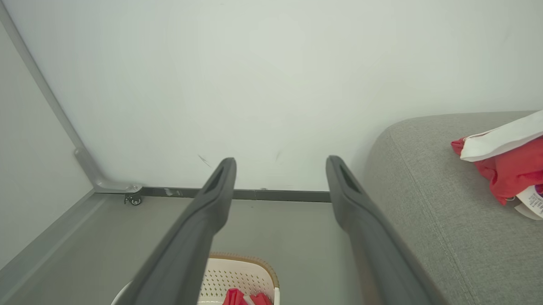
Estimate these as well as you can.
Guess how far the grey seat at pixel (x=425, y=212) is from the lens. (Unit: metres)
0.292 metres
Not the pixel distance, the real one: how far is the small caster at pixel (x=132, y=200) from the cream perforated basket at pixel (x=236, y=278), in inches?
23.8 inches
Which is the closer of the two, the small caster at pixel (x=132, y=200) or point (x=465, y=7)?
point (x=465, y=7)
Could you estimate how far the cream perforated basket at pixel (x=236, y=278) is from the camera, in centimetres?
48.9 centimetres
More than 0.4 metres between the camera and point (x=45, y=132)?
yes
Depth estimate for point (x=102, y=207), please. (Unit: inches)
35.1 inches
